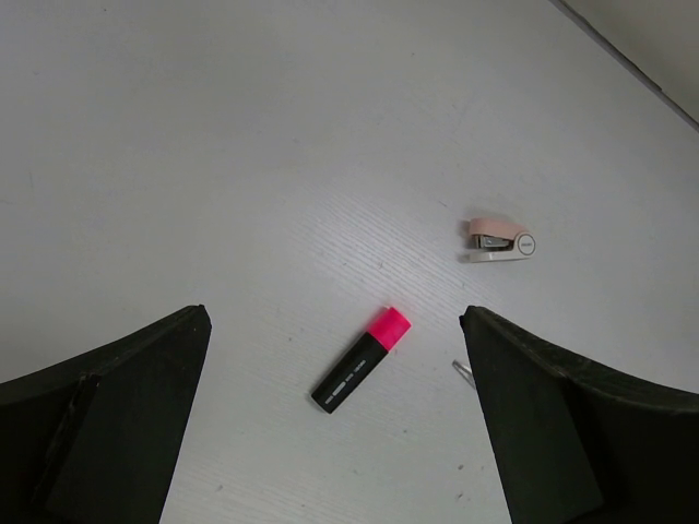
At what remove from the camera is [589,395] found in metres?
0.073

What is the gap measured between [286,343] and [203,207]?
0.130 metres

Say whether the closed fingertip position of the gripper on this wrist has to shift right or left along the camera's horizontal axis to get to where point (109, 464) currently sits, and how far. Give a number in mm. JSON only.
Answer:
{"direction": "left", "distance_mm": 46}

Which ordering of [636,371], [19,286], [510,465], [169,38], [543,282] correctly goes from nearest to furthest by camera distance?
[510,465], [19,286], [169,38], [543,282], [636,371]

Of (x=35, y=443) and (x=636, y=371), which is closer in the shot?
(x=35, y=443)

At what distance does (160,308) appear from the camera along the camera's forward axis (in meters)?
0.329

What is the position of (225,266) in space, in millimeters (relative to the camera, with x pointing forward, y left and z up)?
(346, 103, 1)

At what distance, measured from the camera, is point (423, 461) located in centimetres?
39.3

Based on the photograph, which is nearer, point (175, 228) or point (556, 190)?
point (175, 228)

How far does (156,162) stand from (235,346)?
15.8 cm

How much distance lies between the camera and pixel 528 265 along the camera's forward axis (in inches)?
17.32

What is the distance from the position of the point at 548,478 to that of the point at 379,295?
0.299 metres

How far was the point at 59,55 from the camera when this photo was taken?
31.6 centimetres

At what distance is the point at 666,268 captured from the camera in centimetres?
50.4

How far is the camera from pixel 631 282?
0.485m

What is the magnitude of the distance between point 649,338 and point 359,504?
378 mm

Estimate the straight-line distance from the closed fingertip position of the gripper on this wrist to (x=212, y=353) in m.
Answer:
0.223

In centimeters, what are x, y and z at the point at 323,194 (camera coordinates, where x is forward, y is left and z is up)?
(37.5, 2.5, 6.4)

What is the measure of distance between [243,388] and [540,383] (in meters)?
0.294

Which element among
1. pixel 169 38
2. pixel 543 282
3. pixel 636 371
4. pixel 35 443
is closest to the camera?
pixel 35 443

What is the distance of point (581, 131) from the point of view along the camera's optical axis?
0.472m

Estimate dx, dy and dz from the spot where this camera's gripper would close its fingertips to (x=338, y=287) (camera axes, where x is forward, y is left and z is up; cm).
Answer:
(22.5, 0.7, -0.1)

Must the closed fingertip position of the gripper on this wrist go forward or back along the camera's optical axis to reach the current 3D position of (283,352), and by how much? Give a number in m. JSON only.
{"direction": "forward", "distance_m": 0.208}

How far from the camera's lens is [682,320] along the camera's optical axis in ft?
1.667

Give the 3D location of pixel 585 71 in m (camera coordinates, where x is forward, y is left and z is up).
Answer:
(0.478, -0.264, 0.222)

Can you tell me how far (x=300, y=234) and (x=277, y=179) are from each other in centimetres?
5.0

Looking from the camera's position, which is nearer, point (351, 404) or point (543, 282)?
point (351, 404)
